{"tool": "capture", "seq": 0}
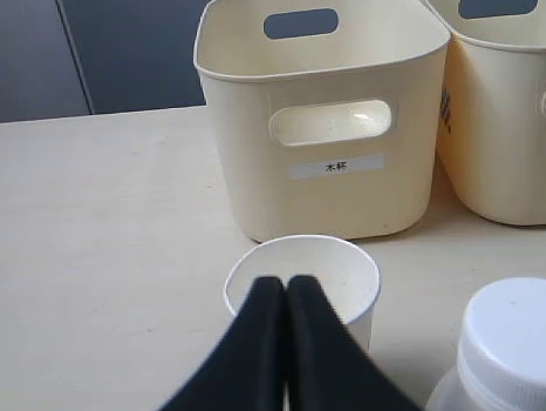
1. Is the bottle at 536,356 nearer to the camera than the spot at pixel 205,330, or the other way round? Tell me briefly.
The bottle at 536,356 is in front.
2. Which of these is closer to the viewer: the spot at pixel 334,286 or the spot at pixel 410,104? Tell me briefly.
The nearer one is the spot at pixel 334,286.
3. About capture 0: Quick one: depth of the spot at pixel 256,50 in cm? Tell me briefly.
Approximately 60.4 cm.
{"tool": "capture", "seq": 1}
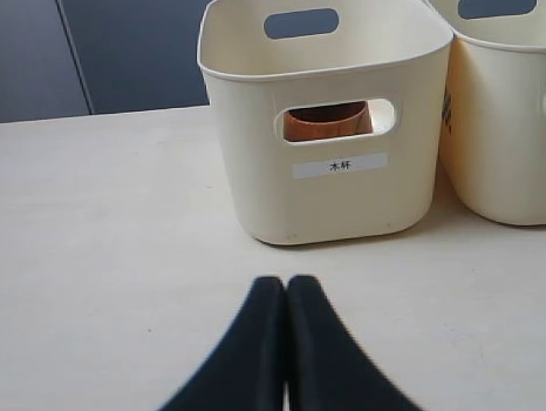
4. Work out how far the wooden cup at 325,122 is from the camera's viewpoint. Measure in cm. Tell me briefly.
50.3 cm.
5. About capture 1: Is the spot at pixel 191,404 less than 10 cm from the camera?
yes
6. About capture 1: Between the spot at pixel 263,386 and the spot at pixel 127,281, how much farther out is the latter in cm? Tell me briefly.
37.7 cm.
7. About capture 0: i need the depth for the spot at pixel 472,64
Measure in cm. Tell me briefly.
The spot at pixel 472,64 sits about 41.1 cm away.
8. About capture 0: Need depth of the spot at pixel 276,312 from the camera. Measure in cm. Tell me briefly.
About 10.0 cm from the camera.
